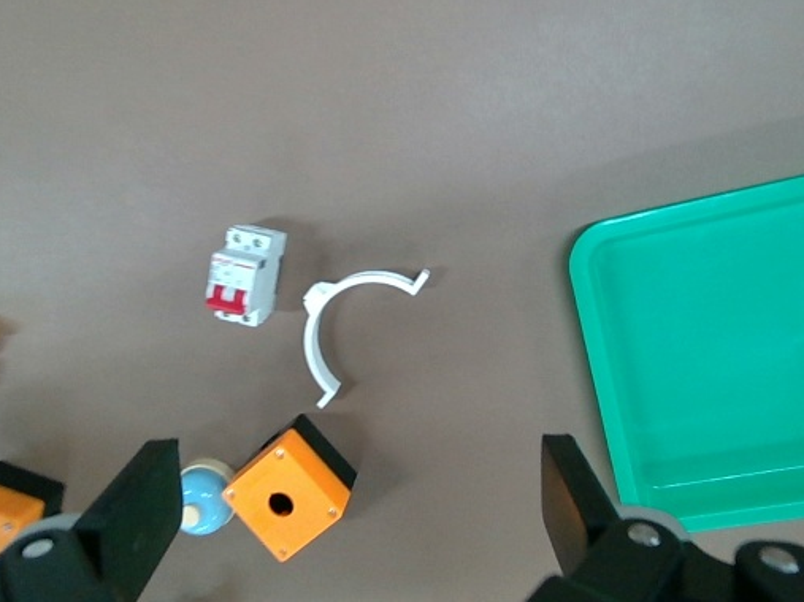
The separation between the fingertips and the green tray near (741, 312) measures 0.429 meters.
